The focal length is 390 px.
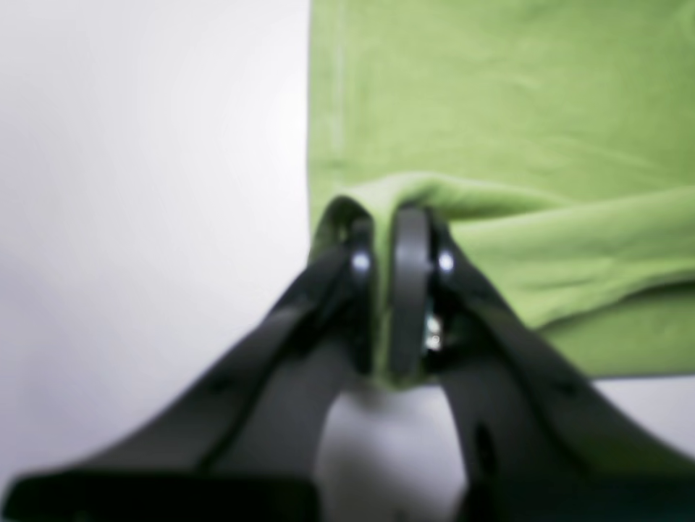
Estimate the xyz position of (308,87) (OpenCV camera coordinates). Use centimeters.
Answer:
(-1.9, -9.0, 20.9)

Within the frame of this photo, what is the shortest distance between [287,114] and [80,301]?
15.1 cm

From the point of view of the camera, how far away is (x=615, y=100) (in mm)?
190

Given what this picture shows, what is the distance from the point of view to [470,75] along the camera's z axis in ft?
0.66

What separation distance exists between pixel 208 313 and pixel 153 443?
0.17 m

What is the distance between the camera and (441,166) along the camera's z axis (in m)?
0.20

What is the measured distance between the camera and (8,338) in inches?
9.30

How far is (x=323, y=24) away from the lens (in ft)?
0.68

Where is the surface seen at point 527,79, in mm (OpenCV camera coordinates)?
(95, -96, 197)

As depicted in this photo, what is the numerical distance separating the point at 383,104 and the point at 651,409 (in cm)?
21.2

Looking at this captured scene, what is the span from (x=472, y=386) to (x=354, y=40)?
19.0cm

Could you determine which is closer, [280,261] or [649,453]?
[649,453]

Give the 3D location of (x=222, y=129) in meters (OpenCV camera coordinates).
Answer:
(-0.065, -0.069, 0.217)

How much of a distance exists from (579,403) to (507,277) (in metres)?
0.11

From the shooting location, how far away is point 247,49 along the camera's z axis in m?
0.21

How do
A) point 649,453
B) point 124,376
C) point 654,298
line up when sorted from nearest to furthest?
1. point 649,453
2. point 654,298
3. point 124,376

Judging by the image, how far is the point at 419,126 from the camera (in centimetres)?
20.5

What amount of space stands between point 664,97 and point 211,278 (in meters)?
0.26

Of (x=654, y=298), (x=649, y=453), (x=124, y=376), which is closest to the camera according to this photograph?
(x=649, y=453)

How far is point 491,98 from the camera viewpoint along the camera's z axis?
20.0cm

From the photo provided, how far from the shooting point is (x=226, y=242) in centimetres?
21.8

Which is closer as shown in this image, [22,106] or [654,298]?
[654,298]

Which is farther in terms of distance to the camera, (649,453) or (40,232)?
(40,232)
